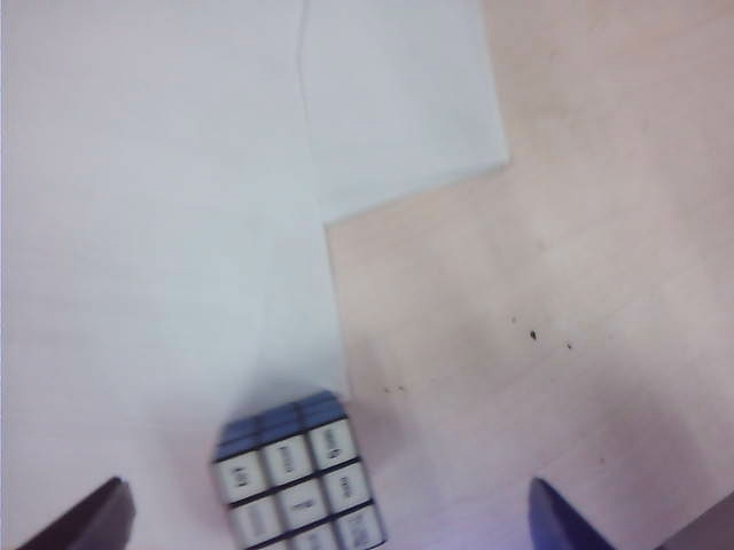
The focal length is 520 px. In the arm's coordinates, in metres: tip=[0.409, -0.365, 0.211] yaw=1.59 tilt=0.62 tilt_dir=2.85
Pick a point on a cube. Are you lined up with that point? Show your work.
Cube: pixel (299, 485)
Spot straight below the gripper: (284, 377)
Gap right in the picture ~ 0.005 m
Gap up in the picture ~ -0.037 m
Picture right, in the arm's axes = (cos(yaw), sin(yaw)) = (cos(1.59), sin(1.59)) = (-0.019, 1.000)
Picture up, in the arm's axes = (-sin(yaw), cos(yaw)) = (-1.000, -0.019)
Move = gap right * picture right + gap up * picture up = 0.005 * (-0.019, 1.000) + (-0.037) * (-1.000, -0.019) = (0.037, 0.006) m
Target = tip + move = (0.409, -0.365) + (0.037, 0.006) = (0.446, -0.359) m
Distance to move = sqrt(0.037**2 + 0.006**2) = 0.037 m
Lined up (within 0.02 m)? 0.037 >= 0.02, so no
